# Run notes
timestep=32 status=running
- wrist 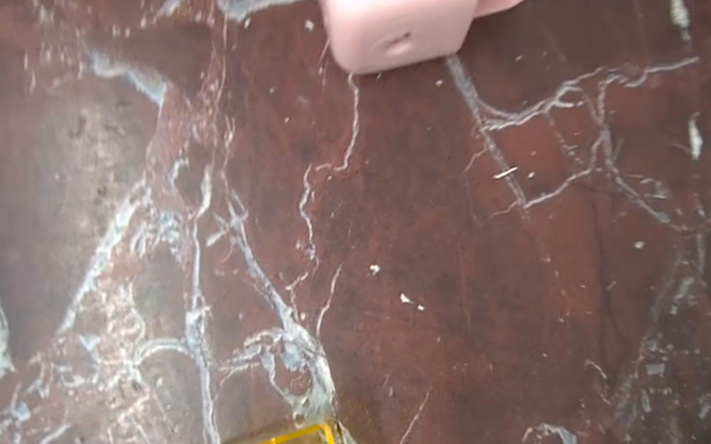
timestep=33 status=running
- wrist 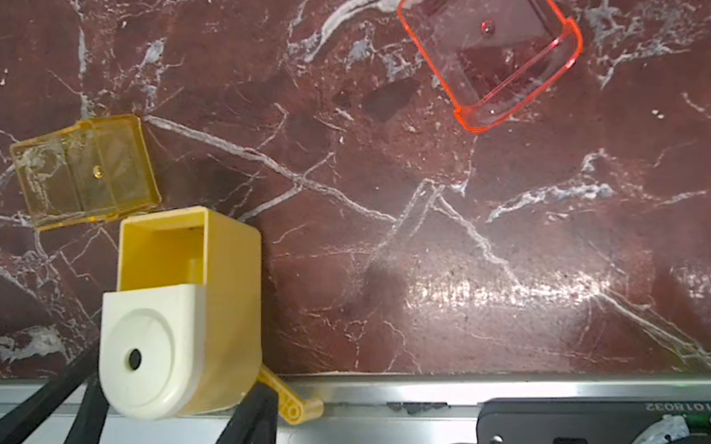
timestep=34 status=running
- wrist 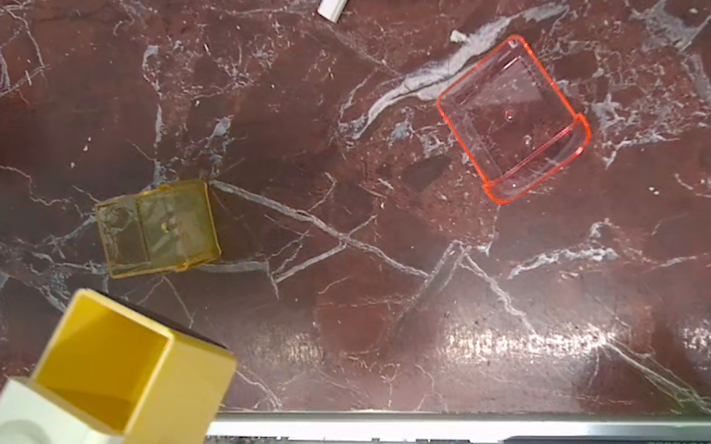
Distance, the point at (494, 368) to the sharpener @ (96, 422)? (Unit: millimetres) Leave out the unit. 205
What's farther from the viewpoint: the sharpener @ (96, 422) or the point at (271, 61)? point at (271, 61)
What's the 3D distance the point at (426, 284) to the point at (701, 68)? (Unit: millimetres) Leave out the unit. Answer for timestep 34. 174
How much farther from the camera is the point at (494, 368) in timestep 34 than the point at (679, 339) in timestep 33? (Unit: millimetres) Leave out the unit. 69
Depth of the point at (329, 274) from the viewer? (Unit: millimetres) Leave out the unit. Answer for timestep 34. 347
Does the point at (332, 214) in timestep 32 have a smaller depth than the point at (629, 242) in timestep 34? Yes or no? Yes
